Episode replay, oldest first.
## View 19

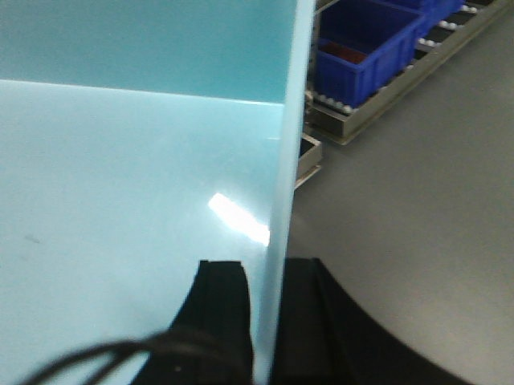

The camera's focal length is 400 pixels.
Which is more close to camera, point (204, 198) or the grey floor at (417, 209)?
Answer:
point (204, 198)
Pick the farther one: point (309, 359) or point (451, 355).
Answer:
point (451, 355)
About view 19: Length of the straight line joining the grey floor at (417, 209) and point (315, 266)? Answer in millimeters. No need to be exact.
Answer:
1026 millimeters
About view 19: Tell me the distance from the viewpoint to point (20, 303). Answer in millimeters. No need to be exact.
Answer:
211 millimeters
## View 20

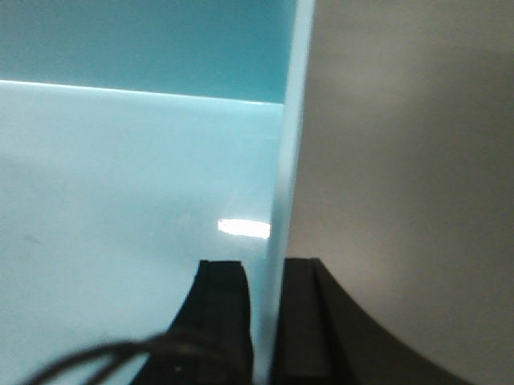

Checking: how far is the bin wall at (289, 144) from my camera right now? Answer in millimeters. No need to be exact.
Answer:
107 millimeters
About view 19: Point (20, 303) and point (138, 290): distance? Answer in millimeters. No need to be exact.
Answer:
62 millimeters
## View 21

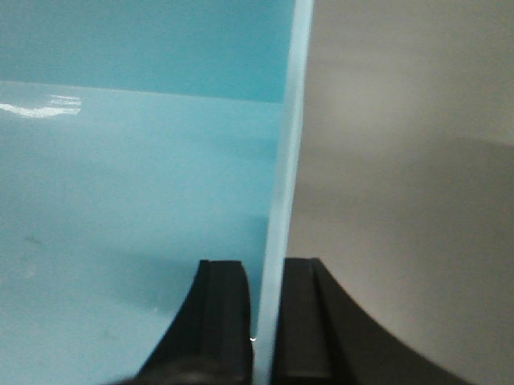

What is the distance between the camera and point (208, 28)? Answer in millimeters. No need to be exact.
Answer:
183 millimeters
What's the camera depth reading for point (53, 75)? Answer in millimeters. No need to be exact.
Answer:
229 millimeters
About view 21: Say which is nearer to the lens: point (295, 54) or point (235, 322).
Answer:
point (235, 322)
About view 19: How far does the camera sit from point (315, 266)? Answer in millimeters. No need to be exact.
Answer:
111 millimeters
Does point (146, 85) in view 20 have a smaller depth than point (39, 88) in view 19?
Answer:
yes
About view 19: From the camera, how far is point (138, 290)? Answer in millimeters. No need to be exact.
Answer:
211 millimeters
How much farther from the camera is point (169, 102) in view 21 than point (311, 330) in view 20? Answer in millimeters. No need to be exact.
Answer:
138 millimeters
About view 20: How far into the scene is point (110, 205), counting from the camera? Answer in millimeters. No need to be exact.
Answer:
218 millimeters
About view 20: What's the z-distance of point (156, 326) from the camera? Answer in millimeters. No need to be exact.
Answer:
205 millimeters
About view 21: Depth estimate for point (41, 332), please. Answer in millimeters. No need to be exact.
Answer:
207 millimeters
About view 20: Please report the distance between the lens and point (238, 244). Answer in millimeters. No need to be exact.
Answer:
208 millimeters
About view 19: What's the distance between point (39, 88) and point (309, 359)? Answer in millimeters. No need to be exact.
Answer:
242 millimeters
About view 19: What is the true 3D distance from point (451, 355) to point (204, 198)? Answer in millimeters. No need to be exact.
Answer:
1061 millimeters
